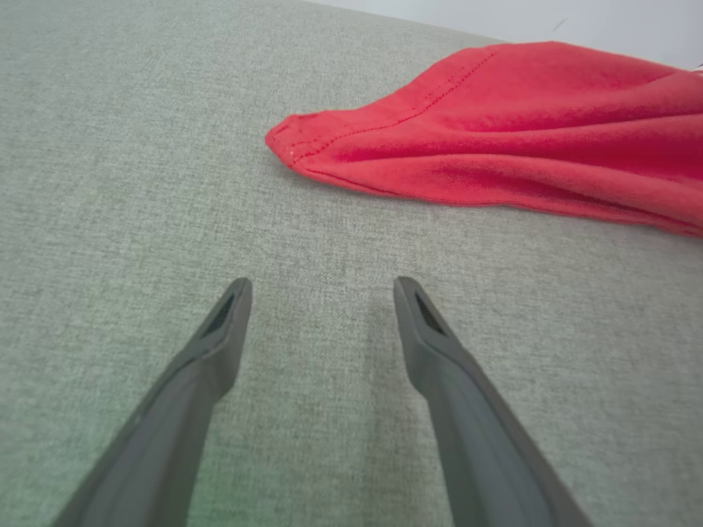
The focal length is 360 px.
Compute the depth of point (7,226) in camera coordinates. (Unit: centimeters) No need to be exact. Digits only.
10
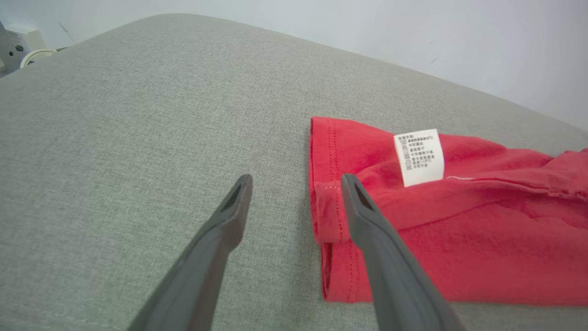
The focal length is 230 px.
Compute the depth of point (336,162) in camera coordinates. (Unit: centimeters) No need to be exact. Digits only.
17
